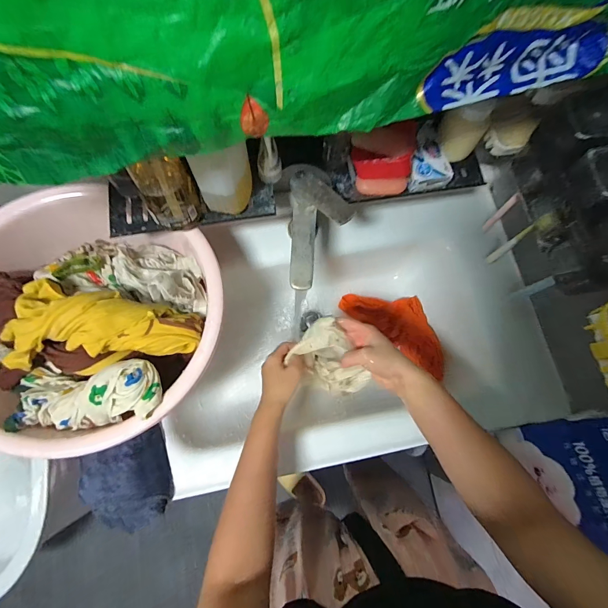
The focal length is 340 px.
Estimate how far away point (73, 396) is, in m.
0.409
